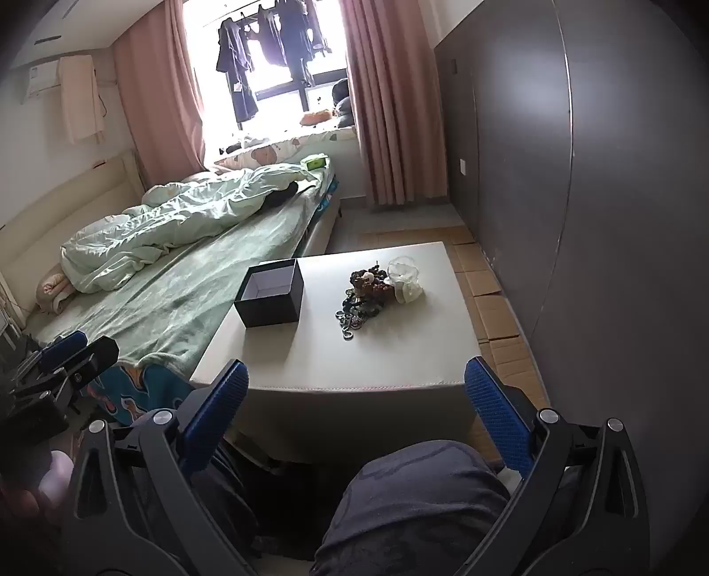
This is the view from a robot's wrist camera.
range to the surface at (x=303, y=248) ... 42.9 inches.
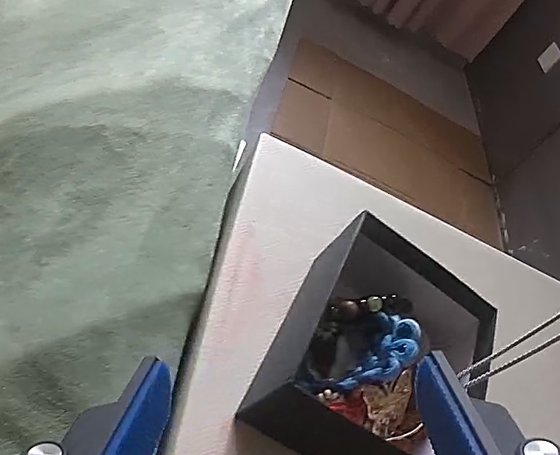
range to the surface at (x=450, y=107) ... 60.0 inches.
